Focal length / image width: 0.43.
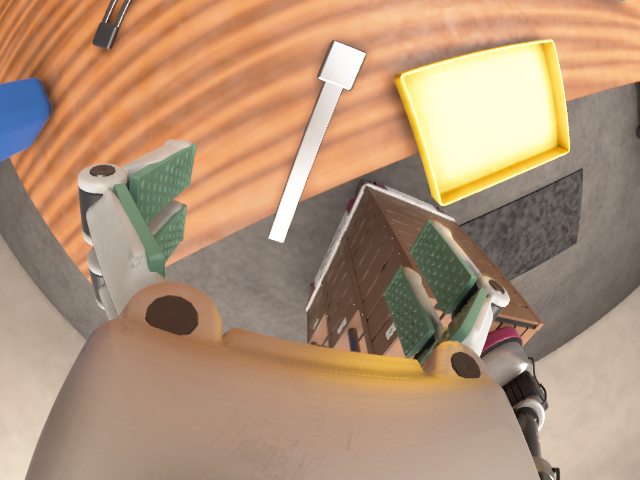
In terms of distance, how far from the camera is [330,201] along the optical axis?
1.33 meters

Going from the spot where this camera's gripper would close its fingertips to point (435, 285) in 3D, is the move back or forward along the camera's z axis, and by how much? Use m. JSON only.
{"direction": "back", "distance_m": 0.019}

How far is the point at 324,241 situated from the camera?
56.87 inches

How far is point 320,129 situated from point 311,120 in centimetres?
1.7

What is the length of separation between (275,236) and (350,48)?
0.973 ft

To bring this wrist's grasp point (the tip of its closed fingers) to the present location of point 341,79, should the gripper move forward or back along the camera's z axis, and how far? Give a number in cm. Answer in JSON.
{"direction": "forward", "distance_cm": 18.1}

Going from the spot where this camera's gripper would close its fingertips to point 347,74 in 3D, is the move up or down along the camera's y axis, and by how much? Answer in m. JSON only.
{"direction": "up", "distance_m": 0.206}

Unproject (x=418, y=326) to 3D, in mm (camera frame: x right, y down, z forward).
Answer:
(44, 38, 113)

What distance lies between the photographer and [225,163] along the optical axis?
37.3 cm

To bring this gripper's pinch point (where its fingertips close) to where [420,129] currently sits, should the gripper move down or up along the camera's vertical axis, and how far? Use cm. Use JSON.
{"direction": "up", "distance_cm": 13.8}

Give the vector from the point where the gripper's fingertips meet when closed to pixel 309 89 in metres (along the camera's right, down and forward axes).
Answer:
(-0.005, -0.192, 0.196)

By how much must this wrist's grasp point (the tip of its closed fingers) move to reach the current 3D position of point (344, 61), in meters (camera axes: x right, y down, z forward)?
(0.039, -0.221, 0.168)

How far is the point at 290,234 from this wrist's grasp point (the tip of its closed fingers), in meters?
1.30

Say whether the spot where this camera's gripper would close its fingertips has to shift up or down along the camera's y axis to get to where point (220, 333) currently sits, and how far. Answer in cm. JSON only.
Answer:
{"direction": "down", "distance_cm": 1.9}

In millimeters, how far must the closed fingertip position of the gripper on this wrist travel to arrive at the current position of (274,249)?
1354

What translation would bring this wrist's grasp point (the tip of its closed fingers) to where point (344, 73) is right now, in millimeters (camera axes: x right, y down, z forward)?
(40, -207, 177)

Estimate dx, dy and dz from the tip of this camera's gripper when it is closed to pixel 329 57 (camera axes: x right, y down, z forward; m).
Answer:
(0.020, -0.225, 0.165)

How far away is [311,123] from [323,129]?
0.02 meters

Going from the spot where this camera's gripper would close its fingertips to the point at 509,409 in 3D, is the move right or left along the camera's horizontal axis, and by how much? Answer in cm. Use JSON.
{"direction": "right", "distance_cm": 4.5}

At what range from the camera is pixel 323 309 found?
3.882 feet
